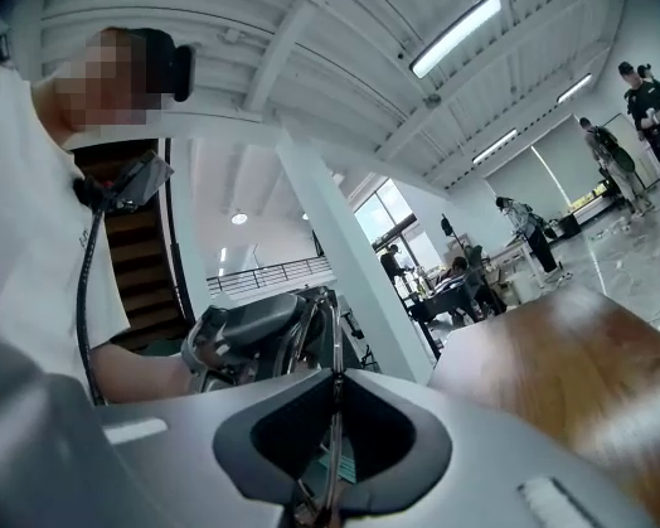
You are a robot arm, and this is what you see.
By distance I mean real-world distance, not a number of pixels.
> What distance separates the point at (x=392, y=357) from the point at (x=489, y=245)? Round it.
5.1m
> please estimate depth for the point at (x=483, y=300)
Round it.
1.9m
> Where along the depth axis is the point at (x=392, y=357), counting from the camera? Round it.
1.0m
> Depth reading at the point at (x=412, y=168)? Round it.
3.3m
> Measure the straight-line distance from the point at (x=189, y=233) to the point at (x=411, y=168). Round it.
3.7m
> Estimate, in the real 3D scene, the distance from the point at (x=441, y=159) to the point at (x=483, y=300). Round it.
3.1m
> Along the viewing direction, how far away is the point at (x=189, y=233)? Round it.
0.9m
